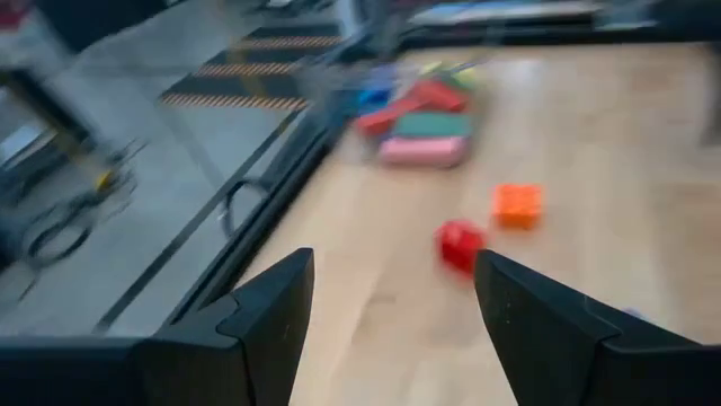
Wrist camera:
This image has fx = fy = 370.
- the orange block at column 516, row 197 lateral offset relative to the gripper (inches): right by 4.4
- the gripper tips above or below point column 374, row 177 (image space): below
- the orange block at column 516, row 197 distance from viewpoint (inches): 11.4
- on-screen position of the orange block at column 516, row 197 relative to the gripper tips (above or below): above
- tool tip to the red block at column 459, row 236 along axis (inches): 5.5
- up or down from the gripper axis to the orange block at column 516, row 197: down
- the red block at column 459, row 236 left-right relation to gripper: right
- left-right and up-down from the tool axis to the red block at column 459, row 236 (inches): right by 2.2, down by 2.1
